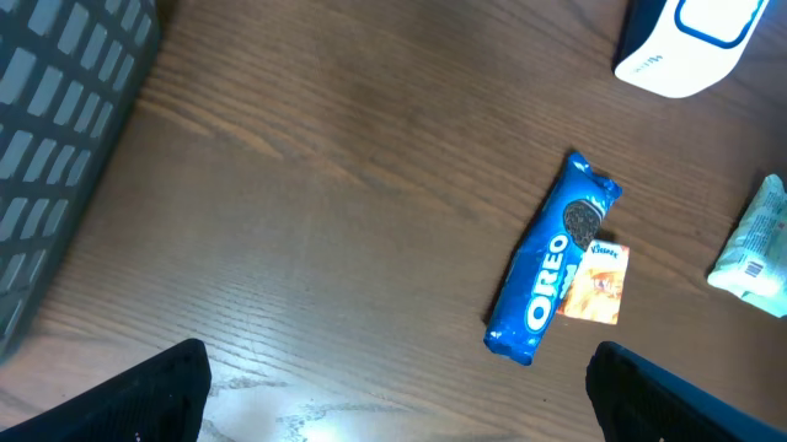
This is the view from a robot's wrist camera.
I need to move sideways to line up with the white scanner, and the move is 24.9 cm to the right.
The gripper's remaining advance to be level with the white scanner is 30.6 cm.
